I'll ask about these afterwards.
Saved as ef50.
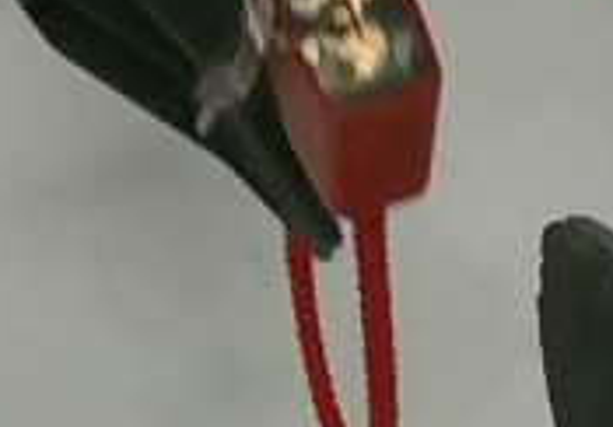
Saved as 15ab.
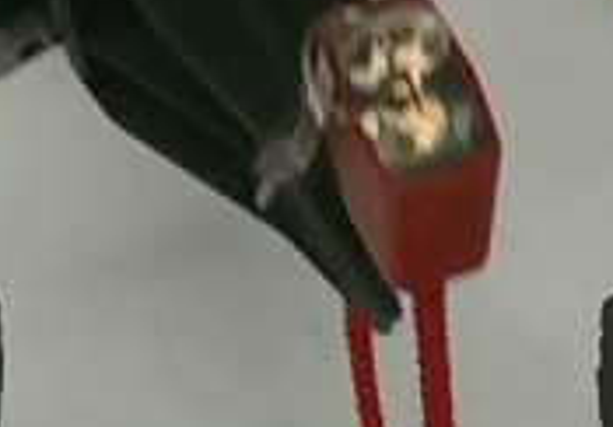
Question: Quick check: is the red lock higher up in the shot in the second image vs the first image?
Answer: no

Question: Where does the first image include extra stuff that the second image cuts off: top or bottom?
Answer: bottom

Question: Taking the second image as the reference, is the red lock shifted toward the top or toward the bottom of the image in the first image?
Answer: toward the top

